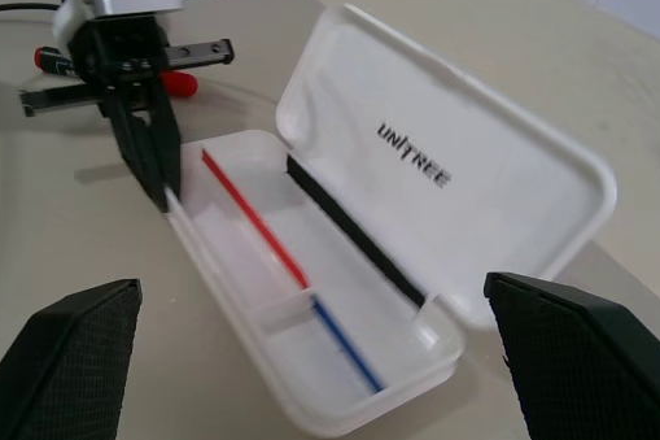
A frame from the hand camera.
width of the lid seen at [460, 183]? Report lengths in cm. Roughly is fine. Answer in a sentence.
That'd be about 10 centimetres.
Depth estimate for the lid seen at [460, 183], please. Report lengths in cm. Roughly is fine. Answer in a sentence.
It's about 24 centimetres away.
